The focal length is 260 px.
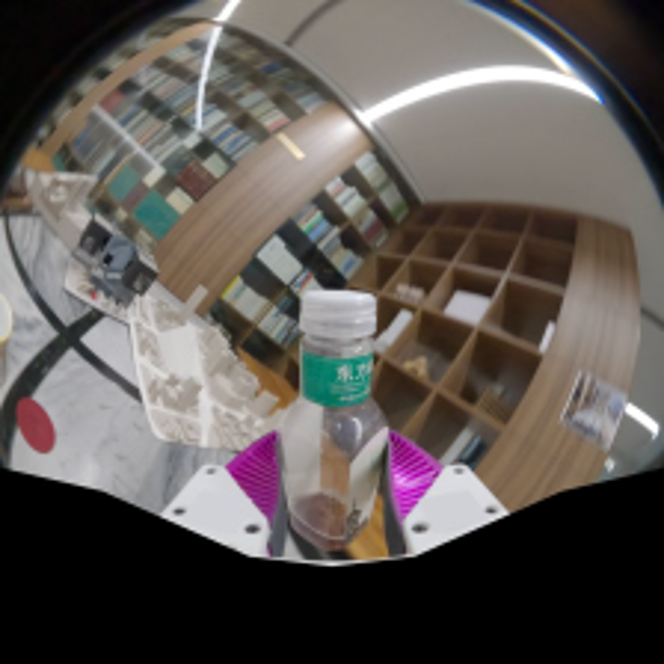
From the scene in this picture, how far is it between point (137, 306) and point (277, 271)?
172.5cm

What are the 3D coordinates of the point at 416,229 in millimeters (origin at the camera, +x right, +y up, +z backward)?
(978, 1179, -2744)

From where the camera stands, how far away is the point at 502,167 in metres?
1.633

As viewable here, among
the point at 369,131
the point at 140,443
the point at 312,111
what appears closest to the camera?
the point at 140,443

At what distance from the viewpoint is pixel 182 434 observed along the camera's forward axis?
457 mm

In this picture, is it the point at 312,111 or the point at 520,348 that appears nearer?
the point at 520,348

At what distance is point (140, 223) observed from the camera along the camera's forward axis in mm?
1638

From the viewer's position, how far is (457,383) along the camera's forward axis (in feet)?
5.114

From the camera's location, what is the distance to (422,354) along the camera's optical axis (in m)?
1.744

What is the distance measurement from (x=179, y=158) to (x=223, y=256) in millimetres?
1090

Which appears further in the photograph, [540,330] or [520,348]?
[540,330]

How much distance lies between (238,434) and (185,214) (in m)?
2.033

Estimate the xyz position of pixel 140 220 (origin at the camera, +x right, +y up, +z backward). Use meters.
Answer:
(-1.678, 0.967, -1.631)

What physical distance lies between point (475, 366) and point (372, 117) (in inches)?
109.50

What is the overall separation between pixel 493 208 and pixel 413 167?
1085mm

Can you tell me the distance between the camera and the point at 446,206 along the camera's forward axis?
2.620 meters

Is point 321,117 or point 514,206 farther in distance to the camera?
point 321,117

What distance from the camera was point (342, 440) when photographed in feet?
0.440

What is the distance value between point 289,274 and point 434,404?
1766 millimetres

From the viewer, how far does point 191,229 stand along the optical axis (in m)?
1.894

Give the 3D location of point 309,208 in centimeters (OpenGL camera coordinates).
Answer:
(-22.3, 121.3, -237.1)

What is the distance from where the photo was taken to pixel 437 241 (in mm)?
2512

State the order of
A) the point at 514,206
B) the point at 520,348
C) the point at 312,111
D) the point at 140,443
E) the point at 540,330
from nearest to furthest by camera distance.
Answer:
1. the point at 140,443
2. the point at 520,348
3. the point at 540,330
4. the point at 514,206
5. the point at 312,111
